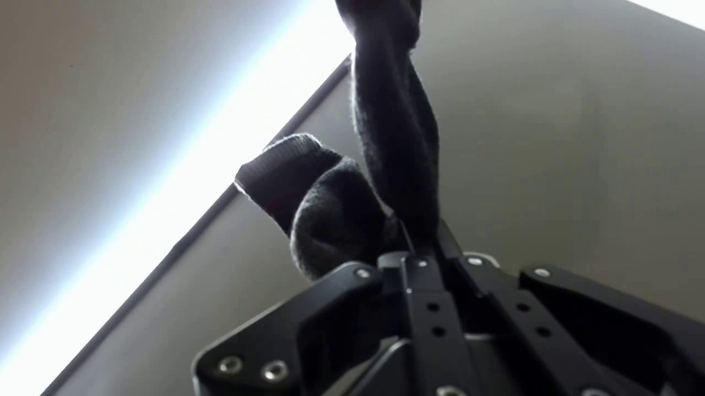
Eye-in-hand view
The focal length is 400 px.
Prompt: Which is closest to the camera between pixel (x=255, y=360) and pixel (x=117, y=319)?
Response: pixel (x=255, y=360)

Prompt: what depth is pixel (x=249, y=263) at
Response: 0.476 m

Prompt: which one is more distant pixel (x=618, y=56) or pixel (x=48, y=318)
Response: pixel (x=48, y=318)

